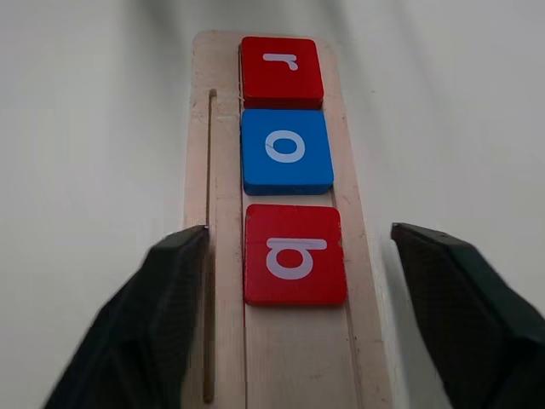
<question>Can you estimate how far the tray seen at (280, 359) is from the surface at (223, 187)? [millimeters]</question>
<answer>About 60 millimeters.</answer>
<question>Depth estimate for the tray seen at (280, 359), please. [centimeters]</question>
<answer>About 10 centimeters.</answer>
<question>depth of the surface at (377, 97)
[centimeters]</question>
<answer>About 15 centimeters.</answer>
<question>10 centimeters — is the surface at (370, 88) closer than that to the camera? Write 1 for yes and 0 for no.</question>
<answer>0</answer>
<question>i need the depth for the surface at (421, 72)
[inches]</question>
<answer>About 6 inches.</answer>
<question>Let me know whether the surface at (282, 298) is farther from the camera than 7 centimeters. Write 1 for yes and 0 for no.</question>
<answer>1</answer>
